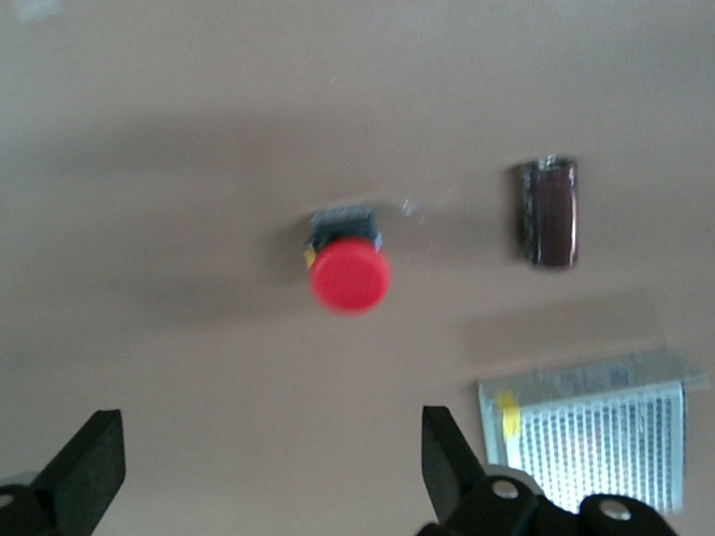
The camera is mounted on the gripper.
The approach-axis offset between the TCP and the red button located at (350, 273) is 8.1cm.
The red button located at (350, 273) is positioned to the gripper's right.
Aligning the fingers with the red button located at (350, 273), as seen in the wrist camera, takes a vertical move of 3.3cm up.
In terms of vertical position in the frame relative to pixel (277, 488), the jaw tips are further up.
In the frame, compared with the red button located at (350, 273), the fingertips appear lower.
